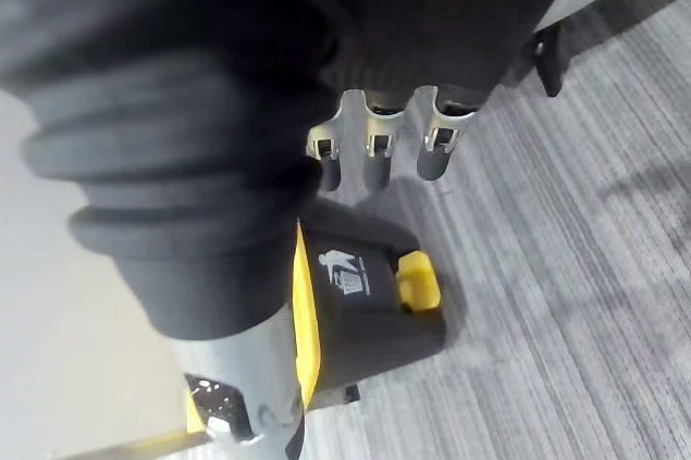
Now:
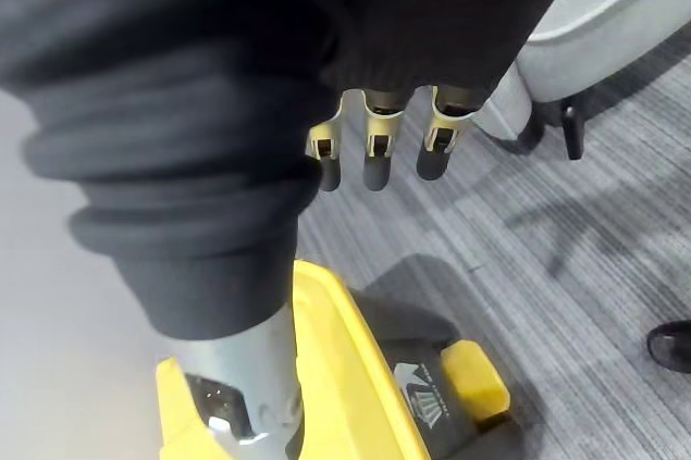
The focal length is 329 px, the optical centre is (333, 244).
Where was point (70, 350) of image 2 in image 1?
hidden
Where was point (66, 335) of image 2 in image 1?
hidden
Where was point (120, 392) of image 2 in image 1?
hidden
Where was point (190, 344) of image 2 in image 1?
on the gripper
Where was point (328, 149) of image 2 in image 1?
on the gripper
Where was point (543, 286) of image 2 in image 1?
[492, 214]
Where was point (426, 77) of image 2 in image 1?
on the gripper
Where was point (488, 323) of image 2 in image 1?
[442, 241]
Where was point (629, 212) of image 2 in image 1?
[580, 154]
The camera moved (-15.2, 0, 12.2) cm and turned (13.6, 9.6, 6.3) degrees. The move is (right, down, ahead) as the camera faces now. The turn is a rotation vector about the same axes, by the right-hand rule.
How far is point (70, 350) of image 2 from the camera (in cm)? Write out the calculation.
Same point in image 1: hidden, so can't triangulate
Depth by eye ≈ 41.2 cm
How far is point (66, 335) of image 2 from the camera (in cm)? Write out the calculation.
Same point in image 1: hidden, so can't triangulate
Depth by eye ≈ 42.1 cm
